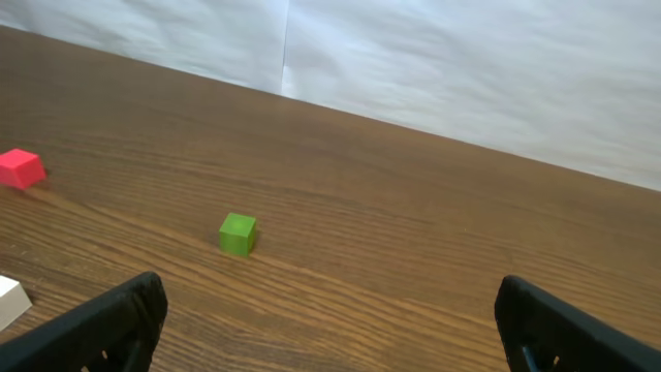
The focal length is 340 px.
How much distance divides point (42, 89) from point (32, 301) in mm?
412

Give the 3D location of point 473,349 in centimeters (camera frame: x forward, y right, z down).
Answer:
(27.1, 11.7, 12.9)

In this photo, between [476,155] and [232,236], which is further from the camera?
[476,155]

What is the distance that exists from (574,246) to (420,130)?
305 mm

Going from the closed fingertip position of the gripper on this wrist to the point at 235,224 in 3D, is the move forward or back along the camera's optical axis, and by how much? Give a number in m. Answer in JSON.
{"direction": "forward", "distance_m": 0.215}

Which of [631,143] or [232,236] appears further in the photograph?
[631,143]

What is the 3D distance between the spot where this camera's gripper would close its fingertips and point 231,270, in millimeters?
219

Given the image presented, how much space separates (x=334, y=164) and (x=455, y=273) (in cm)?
21.4

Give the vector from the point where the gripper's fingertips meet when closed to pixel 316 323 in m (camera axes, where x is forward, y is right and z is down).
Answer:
(0.168, -0.010, 0.076)

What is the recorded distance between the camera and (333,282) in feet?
0.997

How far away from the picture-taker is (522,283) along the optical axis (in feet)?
0.292

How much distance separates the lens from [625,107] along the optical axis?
1.714 feet

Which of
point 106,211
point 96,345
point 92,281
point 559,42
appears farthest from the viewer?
point 559,42

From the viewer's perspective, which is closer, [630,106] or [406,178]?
[406,178]

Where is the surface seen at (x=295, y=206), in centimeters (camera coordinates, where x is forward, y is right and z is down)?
(38.6, -3.8, 1.9)

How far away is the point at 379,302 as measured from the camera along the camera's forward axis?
11.62 inches

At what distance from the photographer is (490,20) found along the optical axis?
1.649 ft

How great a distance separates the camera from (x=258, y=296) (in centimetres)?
27.9

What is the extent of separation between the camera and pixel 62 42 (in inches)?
26.53

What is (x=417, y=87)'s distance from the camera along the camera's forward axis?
581 millimetres

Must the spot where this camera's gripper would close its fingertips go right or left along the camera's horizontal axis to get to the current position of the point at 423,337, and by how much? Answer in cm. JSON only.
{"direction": "right", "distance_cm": 7.7}

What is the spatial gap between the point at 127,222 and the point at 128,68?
436 mm

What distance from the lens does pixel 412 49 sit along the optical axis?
0.550m

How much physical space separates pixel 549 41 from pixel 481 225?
312 mm

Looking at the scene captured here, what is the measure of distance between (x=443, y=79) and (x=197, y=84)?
1.428 feet

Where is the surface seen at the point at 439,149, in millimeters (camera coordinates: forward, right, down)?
(564, 184, -67)

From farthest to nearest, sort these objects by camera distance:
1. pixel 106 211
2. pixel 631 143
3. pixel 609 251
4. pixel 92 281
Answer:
pixel 631 143
pixel 609 251
pixel 106 211
pixel 92 281
